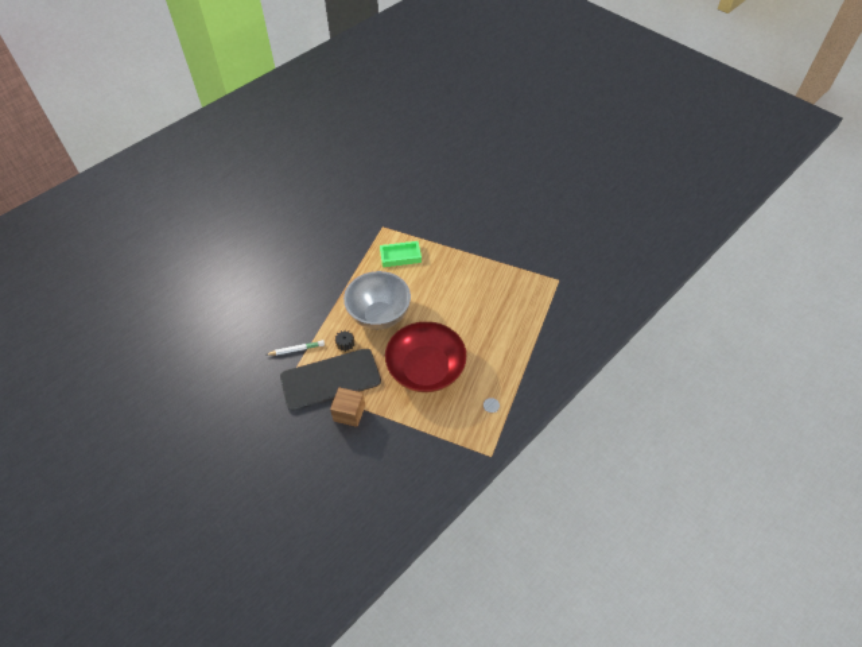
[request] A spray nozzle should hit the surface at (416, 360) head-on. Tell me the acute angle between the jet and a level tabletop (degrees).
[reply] 90
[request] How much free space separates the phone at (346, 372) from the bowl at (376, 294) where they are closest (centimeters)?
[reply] 3
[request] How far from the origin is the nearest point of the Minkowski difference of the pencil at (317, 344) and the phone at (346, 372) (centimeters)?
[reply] 3
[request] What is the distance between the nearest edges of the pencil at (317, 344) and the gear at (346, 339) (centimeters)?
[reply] 2
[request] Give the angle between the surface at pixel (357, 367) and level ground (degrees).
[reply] 0
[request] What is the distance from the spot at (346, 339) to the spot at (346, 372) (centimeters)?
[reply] 6
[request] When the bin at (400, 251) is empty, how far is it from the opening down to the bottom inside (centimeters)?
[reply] 1
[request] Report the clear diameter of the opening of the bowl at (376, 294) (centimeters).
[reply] 10
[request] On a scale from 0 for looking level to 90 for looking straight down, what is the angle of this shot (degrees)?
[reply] 55
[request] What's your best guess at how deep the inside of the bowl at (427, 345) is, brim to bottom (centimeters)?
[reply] 3
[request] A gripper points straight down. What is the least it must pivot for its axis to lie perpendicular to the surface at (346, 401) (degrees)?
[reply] 0
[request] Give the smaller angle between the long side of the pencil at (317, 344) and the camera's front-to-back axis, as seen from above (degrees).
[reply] 77
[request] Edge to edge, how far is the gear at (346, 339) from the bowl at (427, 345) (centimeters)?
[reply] 6
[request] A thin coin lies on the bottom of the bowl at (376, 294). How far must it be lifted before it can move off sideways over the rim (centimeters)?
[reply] 5
